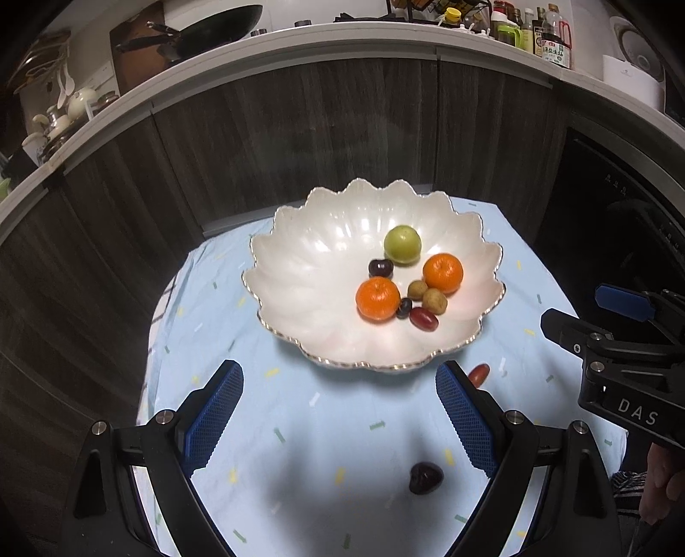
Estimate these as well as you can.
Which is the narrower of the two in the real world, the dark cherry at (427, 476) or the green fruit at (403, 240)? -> The dark cherry.
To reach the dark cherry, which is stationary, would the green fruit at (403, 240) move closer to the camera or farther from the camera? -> Closer.
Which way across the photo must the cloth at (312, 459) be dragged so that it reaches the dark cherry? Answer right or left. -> Right.
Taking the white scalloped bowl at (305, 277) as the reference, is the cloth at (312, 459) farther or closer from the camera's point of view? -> Closer.
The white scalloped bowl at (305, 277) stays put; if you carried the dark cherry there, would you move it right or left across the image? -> Left.
